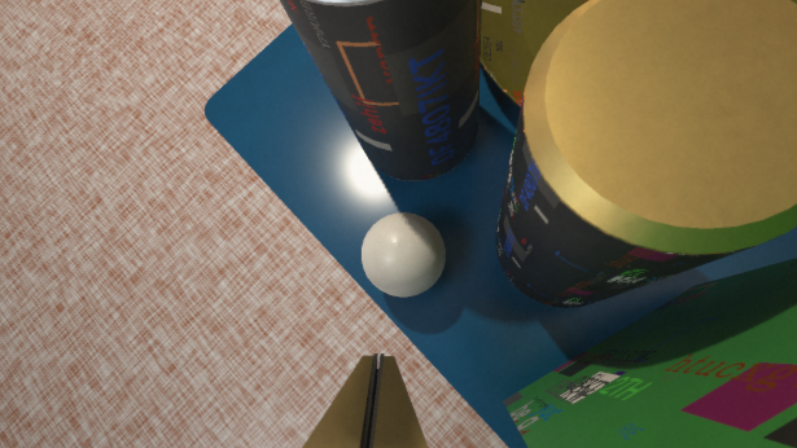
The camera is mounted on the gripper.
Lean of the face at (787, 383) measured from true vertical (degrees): 0
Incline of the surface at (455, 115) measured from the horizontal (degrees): 90
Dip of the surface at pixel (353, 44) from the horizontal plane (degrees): 90
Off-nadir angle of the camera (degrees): 20
